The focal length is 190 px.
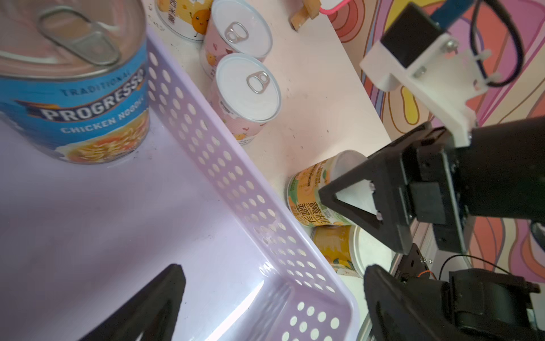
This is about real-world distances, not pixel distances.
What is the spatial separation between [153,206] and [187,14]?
0.20 metres

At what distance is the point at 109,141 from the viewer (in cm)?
13.6

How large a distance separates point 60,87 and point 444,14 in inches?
8.31

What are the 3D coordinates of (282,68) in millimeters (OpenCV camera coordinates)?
(15, -156, 324)

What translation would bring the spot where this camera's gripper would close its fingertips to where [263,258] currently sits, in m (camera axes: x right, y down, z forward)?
(-0.011, 0.047, 0.122)

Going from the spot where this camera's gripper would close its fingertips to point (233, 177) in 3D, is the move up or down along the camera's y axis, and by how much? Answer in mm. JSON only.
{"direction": "up", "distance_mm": 42}

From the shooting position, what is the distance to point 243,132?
209 mm

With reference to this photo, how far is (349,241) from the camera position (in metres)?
0.21

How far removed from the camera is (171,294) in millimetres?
85

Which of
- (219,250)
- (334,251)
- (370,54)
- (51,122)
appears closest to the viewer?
(51,122)

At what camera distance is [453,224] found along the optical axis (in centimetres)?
11.2

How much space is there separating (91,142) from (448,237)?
0.23m

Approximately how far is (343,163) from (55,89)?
210 mm

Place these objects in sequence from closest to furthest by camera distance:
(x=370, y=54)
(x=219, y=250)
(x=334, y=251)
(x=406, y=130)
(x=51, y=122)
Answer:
(x=51, y=122) < (x=370, y=54) < (x=219, y=250) < (x=334, y=251) < (x=406, y=130)

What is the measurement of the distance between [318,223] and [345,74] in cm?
35.1

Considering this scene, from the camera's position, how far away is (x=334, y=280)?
0.532 ft

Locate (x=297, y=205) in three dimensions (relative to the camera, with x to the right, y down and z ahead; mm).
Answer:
(29, 42, 226)

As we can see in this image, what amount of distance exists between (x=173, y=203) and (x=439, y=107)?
0.736 ft

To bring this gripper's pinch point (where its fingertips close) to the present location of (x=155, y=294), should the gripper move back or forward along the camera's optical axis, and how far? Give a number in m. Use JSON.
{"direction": "back", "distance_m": 0.017}

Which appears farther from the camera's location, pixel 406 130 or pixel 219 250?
pixel 406 130

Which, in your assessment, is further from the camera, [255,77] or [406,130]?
[406,130]

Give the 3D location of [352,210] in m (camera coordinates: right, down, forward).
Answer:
(0.067, 0.035, 0.163)

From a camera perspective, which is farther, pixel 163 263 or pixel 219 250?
pixel 219 250

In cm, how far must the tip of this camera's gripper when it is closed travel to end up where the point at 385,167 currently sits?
9.4

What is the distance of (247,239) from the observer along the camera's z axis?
0.698 feet

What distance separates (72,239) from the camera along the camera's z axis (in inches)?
5.64

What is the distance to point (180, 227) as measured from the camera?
0.18 metres
